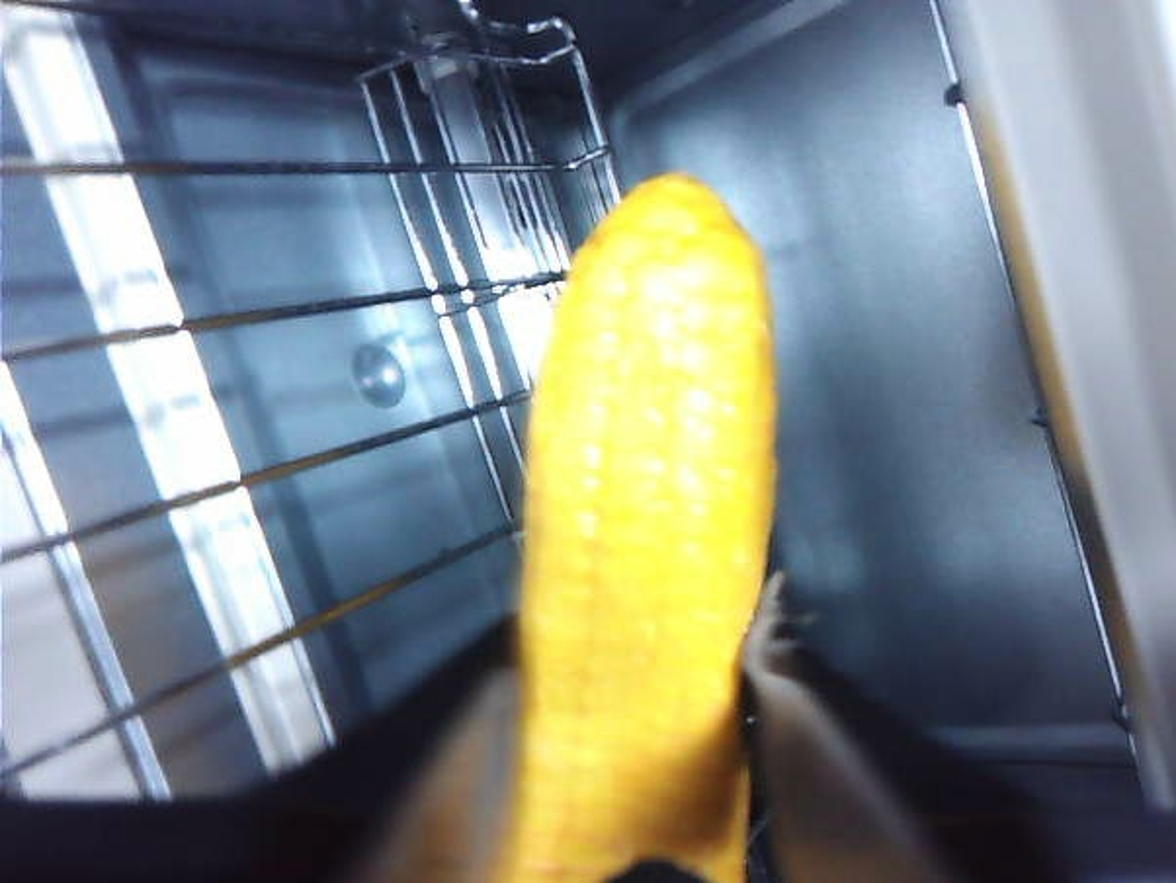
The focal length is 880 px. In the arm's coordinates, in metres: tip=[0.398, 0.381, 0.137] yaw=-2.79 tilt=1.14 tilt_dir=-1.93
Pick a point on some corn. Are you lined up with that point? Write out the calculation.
Corn: at (645, 587)
Going straight down, the gripper lands at: (640, 636)
Error right in the image ≈ -0.022 m
Error up in the image ≈ 0.000 m
Image right, in the arm's axes = (cos(yaw), sin(yaw)) = (cos(-2.79), sin(-2.79)) = (-0.939, -0.344)
Image up, in the arm's axes = (-sin(yaw), cos(yaw)) = (0.344, -0.939)
Move = error right × image right + error up × image up = -0.022 × (-0.939, -0.344) + 0.000 × (0.344, -0.939) = (0.021, 0.008) m
Goal = tip + move = (0.398, 0.381) + (0.021, 0.008) = (0.419, 0.389) m
Length of the move = √(0.021² + 0.008²) = 0.022 m
Lined up (within 0.02 m)? 0.022 ≥ 0.02, so no
